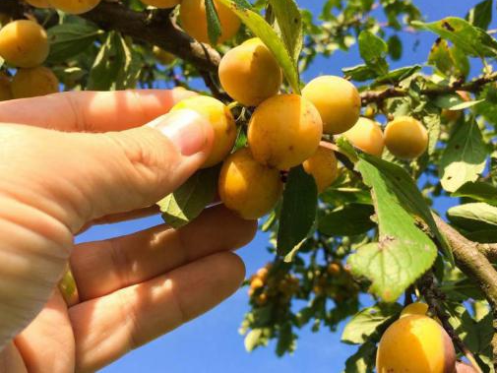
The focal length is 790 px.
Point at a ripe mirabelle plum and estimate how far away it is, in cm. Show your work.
Location: (284, 131)
Edges: (257, 160), (310, 102)
Apparent size = √((310 − 257)² + (160 − 102)²) = 79 px
Real size ≈ 3.0 cm
Distance = focal length × real size ÷ apparent size = 790 × 3.0 ÷ 79 = 30.0 cm
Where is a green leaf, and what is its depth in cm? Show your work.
Location: (394, 239)
Edges: (380, 160), (398, 296)
Apparent size = √((398 − 380)² + (296 − 160)²) = 137 px
Real size ≈ 4.8 cm
Distance = focal length × real size ÷ apparent size = 790 × 4.8 ÷ 137 = 27.7 cm
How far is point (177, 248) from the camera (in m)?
0.396
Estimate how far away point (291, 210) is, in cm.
33.3
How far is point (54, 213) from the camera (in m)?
0.293
